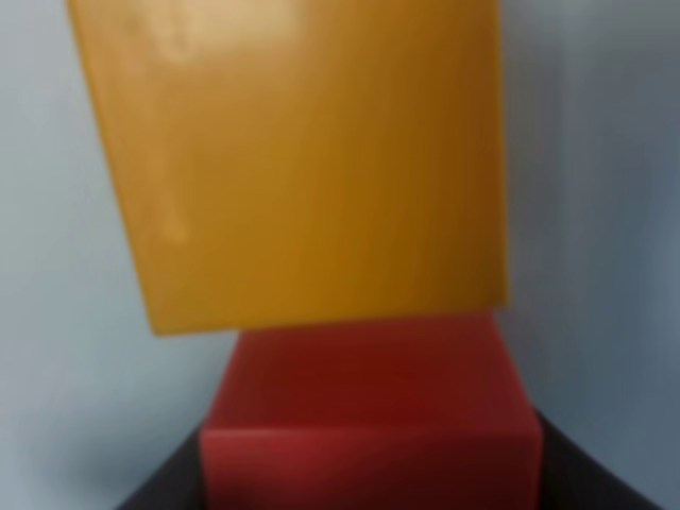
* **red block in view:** yep
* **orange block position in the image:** (x=299, y=159)
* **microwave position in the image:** not found
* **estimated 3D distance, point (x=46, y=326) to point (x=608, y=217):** 11.6 cm
